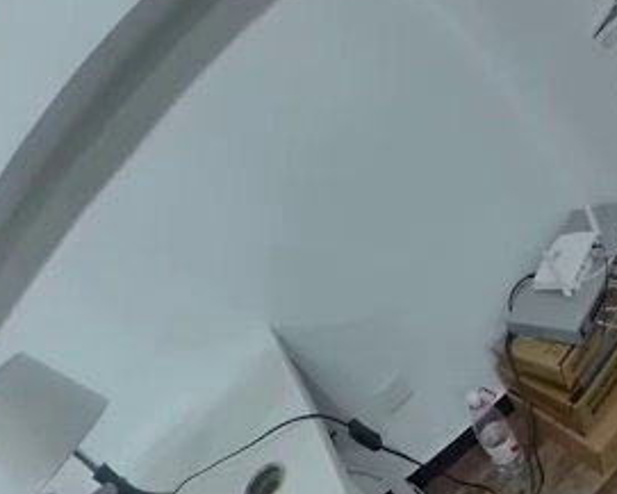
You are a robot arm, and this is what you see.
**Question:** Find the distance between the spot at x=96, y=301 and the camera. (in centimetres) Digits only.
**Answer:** 72.9

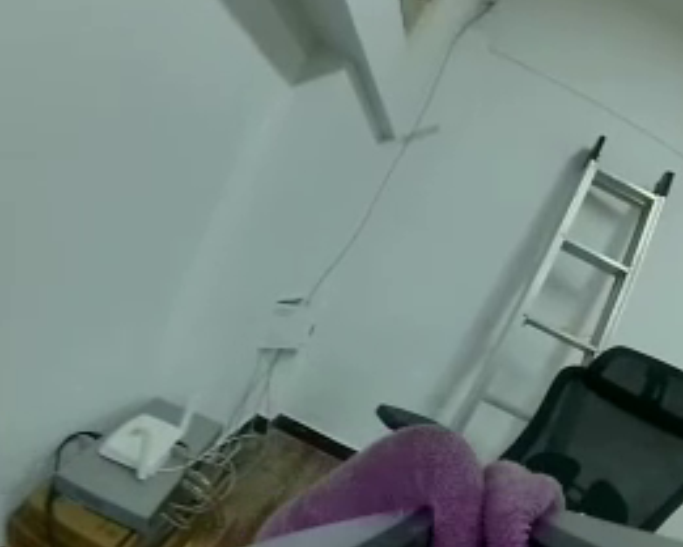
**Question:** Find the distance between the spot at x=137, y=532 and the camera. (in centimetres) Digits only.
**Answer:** 66.9

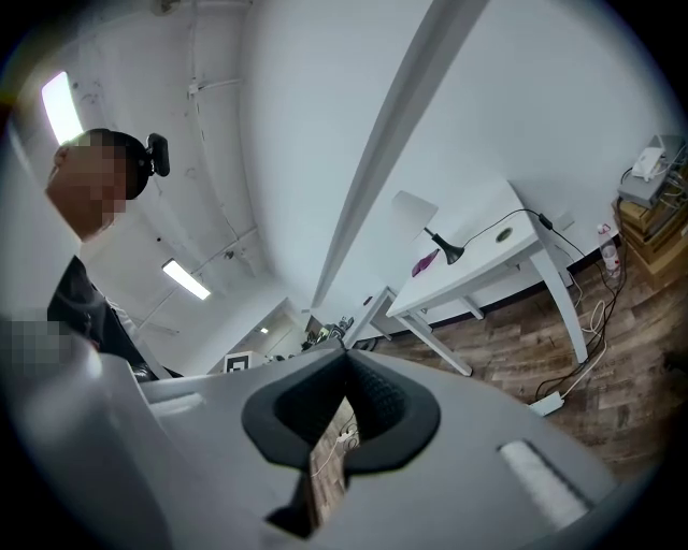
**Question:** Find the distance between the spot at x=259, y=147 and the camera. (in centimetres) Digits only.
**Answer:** 128.4

